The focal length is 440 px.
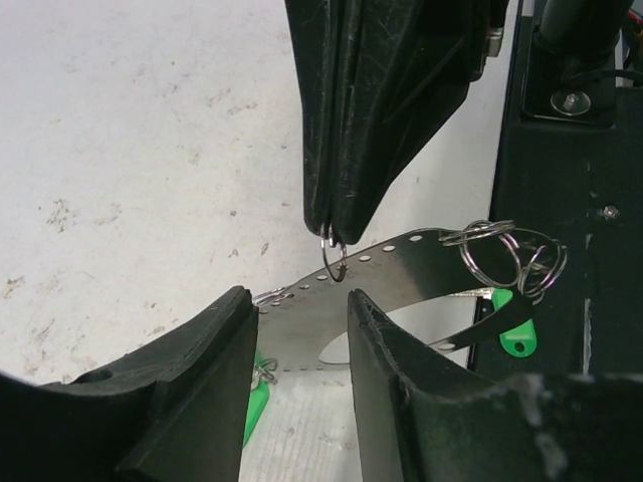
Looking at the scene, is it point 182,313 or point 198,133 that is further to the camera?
point 198,133

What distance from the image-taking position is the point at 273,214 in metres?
0.348

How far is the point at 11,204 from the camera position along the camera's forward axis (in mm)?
390

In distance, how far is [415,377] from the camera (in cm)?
7.4

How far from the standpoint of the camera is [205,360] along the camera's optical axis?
0.087 meters

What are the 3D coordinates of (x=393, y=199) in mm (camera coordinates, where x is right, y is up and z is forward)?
(56, 32, 342)

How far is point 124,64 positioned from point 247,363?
459mm

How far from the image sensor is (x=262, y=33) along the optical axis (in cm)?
47.2

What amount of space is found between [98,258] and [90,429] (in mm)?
338

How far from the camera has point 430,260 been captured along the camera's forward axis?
0.483 feet

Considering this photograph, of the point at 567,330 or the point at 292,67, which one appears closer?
the point at 567,330

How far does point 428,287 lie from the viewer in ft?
0.513

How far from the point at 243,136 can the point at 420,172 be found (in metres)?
0.162

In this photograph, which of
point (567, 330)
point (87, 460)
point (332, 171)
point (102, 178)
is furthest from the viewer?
point (102, 178)

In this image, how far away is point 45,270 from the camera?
34.8cm

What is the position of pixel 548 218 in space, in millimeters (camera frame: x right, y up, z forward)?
(164, 16, 317)

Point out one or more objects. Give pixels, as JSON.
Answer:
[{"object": "keyring", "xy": [481, 232]}]

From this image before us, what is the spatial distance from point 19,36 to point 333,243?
599 mm
